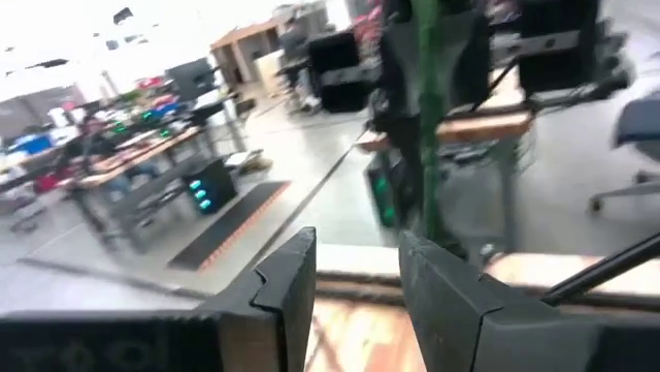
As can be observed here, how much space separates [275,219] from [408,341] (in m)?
2.495

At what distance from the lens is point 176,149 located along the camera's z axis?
384.6cm

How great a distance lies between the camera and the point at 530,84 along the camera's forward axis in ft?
0.752

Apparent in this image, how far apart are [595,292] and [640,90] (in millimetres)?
3140

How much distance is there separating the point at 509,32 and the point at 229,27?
6198 mm

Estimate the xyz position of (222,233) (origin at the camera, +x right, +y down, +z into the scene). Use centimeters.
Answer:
(-101.7, 40.9, 308.2)

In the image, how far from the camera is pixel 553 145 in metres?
2.751

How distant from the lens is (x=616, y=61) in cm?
116.5

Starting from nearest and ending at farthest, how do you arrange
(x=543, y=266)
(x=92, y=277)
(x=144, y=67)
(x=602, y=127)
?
(x=543, y=266) < (x=602, y=127) < (x=92, y=277) < (x=144, y=67)

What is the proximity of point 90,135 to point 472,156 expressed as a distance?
3847 mm

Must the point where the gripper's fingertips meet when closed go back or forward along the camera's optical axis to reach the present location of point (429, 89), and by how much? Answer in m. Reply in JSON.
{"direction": "forward", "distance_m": 0.070}

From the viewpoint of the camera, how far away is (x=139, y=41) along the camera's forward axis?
15.614ft

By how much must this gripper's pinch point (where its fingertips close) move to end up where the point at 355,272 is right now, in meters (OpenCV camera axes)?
(0.046, 0.185, 0.708)

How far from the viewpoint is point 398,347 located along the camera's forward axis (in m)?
0.617

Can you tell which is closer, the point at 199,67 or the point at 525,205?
the point at 525,205

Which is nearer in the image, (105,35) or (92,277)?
(92,277)

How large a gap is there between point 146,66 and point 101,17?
76.7 centimetres

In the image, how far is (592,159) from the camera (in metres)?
2.409

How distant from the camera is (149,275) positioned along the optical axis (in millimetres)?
2805

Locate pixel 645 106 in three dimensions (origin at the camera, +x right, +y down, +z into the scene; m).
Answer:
(1.749, -0.456, 1.846)

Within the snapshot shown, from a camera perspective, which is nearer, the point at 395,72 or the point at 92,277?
the point at 395,72

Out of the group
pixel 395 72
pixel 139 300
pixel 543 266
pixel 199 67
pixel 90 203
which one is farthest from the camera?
pixel 199 67

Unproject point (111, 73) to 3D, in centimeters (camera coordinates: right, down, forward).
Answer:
(-307.9, -160.1, 461.5)

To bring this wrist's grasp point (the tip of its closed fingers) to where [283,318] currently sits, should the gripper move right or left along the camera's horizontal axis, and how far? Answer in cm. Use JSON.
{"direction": "left", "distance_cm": 1.9}

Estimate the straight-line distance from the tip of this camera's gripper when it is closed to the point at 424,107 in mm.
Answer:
107

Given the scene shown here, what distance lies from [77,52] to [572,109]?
5884 millimetres

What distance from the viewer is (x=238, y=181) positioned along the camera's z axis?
417.3cm
